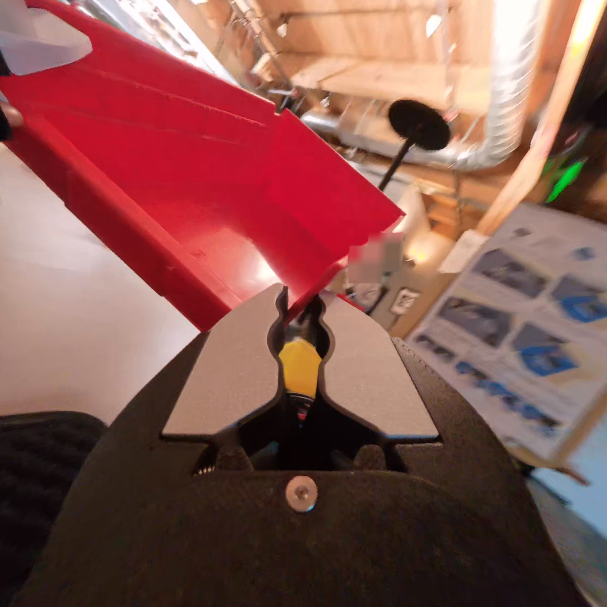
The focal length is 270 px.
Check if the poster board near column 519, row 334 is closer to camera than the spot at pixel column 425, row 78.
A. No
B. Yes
B.
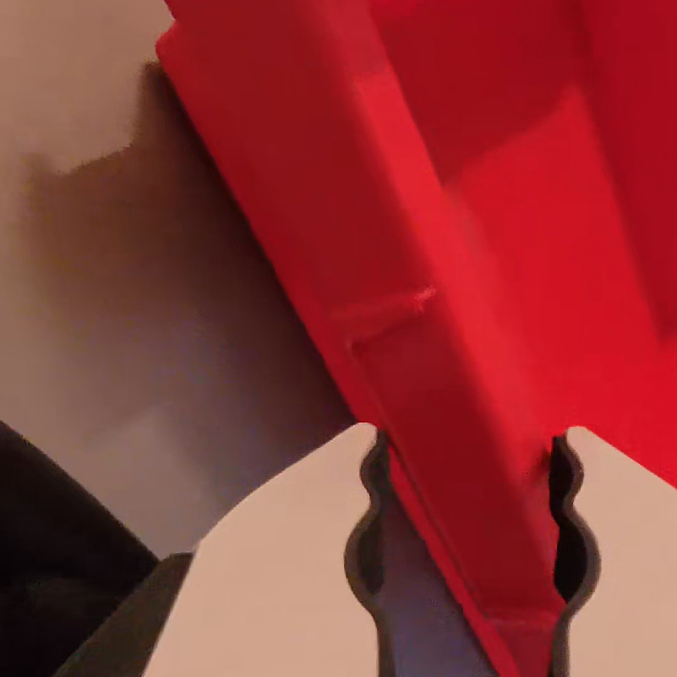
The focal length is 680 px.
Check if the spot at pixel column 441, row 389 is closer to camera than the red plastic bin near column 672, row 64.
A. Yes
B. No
A.
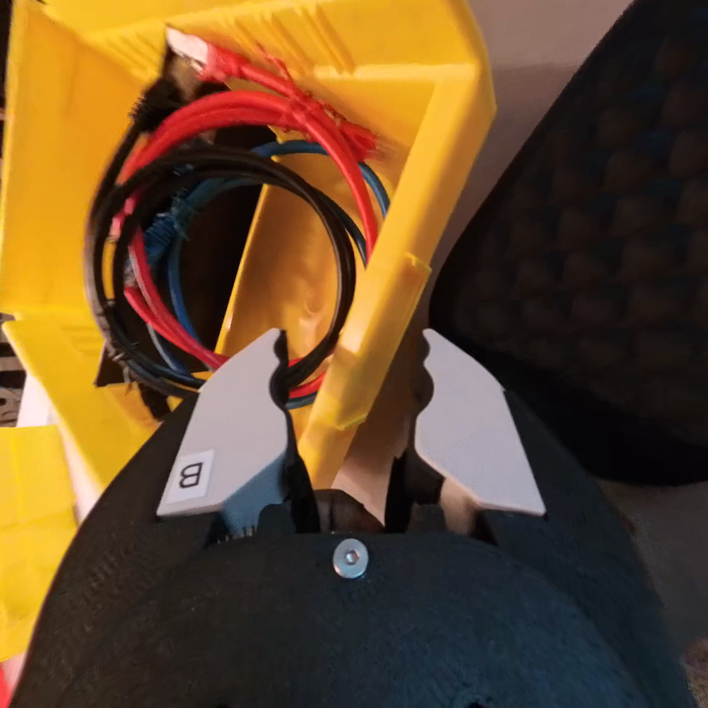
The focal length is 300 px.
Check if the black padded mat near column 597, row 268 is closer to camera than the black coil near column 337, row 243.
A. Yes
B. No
A.
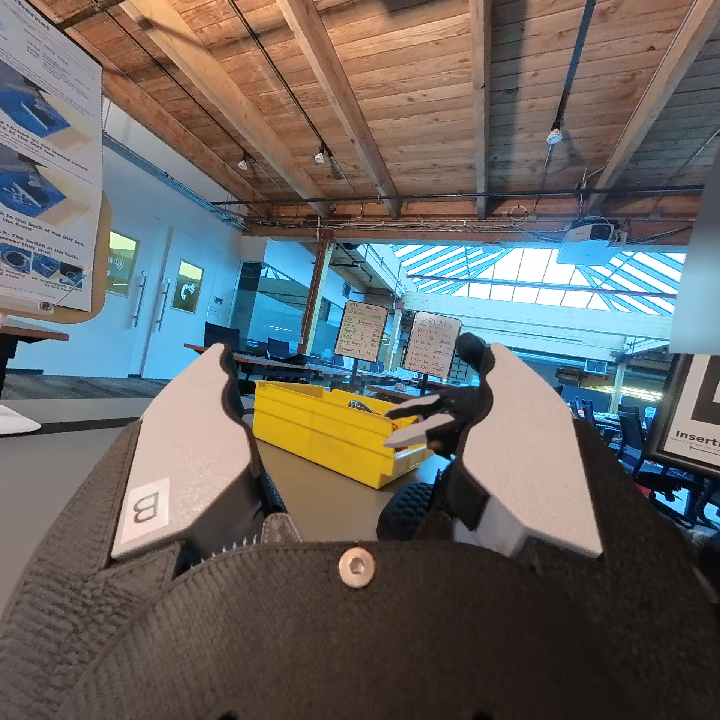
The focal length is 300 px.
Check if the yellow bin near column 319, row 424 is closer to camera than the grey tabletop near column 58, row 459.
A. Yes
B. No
B.
